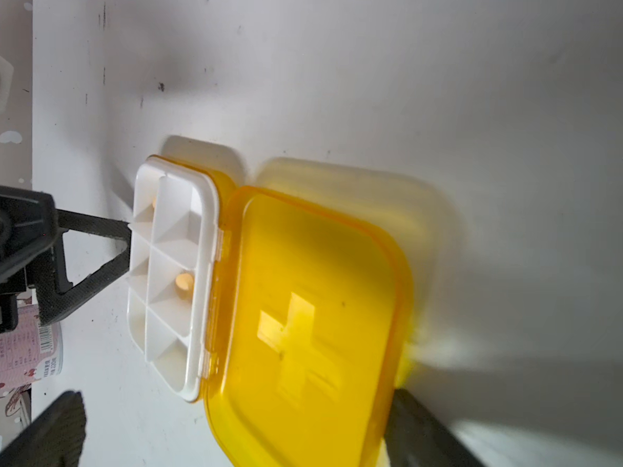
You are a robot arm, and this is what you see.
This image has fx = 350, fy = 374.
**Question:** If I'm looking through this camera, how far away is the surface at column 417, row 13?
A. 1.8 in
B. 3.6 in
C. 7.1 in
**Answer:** B. 3.6 in

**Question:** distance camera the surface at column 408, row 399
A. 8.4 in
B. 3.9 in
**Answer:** B. 3.9 in

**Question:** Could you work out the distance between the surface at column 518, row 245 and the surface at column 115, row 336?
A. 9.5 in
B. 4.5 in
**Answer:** A. 9.5 in

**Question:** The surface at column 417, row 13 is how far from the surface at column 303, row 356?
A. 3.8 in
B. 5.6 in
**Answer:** A. 3.8 in

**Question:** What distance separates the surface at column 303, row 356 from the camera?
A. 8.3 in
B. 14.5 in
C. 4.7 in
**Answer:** C. 4.7 in

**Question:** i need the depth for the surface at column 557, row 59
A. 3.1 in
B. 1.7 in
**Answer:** A. 3.1 in

